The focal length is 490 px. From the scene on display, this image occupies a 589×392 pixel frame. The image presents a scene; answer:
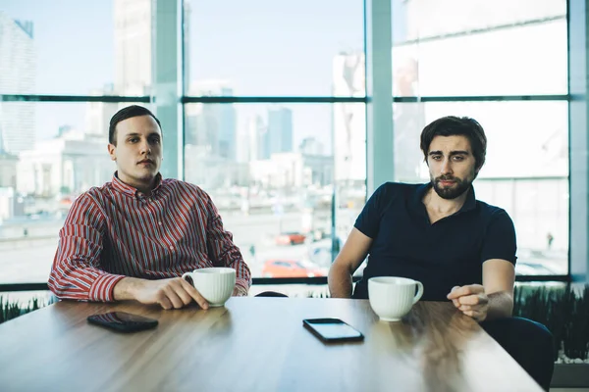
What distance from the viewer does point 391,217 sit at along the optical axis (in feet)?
6.13

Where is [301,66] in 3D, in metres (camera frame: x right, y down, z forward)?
(0.05, -0.93, 3.54)

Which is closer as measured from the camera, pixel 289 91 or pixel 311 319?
pixel 311 319

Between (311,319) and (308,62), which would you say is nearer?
(311,319)

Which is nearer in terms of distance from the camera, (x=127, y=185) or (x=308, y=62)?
(x=127, y=185)

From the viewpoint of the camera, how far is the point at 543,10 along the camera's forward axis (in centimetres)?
358

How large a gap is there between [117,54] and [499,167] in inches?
112

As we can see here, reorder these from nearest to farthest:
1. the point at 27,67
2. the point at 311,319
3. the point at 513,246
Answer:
the point at 311,319 → the point at 513,246 → the point at 27,67

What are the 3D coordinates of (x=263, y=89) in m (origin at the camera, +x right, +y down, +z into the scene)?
(-0.22, -0.76, 3.50)

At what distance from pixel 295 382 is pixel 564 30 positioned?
12.3 feet

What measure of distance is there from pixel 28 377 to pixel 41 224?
294 cm

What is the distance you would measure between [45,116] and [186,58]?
105 cm

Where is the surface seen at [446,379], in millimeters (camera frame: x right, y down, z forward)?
(234, 284, 762)

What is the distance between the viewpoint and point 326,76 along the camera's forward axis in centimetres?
354

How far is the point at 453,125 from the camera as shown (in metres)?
1.84

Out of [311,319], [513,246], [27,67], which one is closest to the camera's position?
[311,319]

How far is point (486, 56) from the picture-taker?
11.7ft

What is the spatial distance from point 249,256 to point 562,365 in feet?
6.66

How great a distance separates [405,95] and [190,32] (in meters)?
1.59

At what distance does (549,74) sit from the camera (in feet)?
11.7

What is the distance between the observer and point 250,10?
3.53m

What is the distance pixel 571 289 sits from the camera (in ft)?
10.3

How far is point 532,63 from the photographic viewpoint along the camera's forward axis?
356 centimetres
